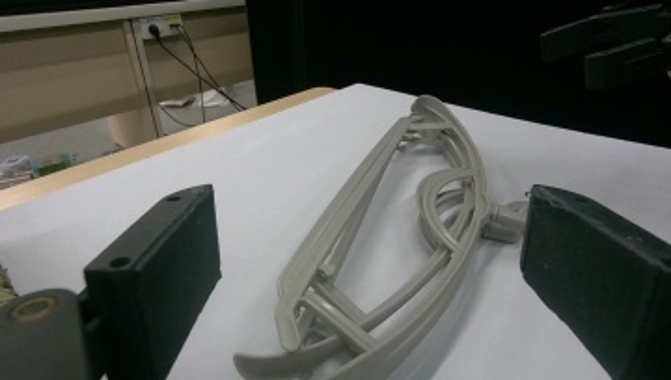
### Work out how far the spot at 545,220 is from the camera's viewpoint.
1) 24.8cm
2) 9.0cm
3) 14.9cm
2) 9.0cm

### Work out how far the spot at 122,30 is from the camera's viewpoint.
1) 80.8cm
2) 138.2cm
2) 138.2cm

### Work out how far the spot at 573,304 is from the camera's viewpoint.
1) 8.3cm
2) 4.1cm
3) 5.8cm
1) 8.3cm

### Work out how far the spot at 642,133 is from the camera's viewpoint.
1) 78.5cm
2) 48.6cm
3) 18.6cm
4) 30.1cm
1) 78.5cm

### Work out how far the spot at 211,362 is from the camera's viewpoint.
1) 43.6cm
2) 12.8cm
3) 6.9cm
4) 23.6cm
4) 23.6cm

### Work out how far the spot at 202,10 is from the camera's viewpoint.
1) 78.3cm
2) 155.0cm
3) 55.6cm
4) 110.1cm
2) 155.0cm

